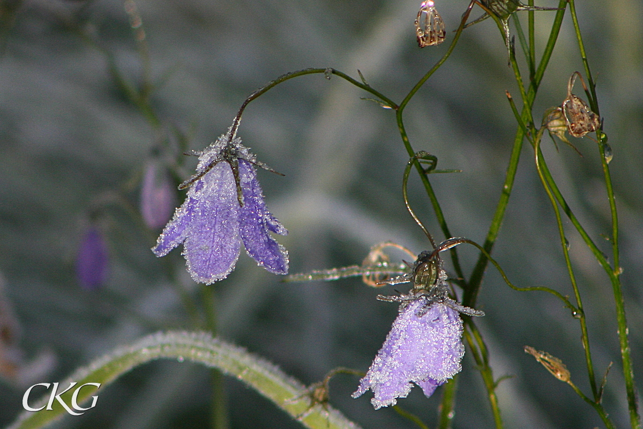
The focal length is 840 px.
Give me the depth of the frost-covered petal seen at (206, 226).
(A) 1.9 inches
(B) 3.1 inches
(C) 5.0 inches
C
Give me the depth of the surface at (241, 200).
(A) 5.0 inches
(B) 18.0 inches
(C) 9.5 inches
A
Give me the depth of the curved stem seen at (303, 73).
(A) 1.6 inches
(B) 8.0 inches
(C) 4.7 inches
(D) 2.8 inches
C
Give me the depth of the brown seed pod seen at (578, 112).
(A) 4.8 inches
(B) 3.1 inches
A
